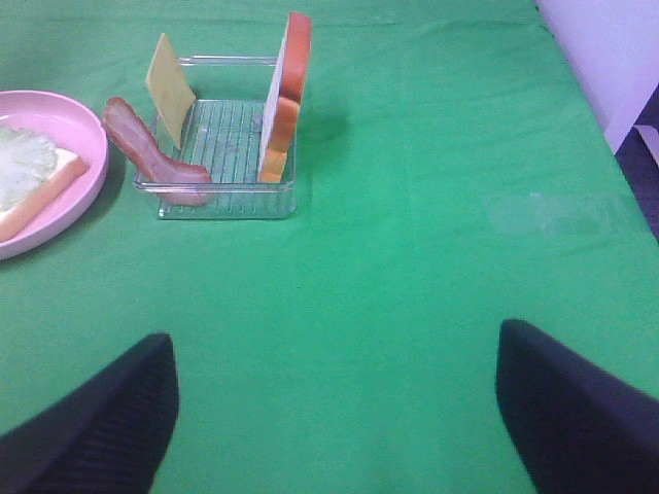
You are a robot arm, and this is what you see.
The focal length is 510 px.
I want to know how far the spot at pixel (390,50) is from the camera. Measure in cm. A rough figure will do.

It's about 64 centimeters away.

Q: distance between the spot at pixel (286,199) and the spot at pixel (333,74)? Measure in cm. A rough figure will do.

Looks like 21 centimeters.

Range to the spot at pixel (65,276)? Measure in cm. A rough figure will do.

Roughly 42 centimeters from the viewpoint.

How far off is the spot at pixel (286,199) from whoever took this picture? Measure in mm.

The camera is 464 millimeters from the spot at pixel (286,199).

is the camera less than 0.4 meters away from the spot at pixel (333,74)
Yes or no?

No.

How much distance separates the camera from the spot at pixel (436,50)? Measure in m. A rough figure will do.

Looks like 0.64 meters.

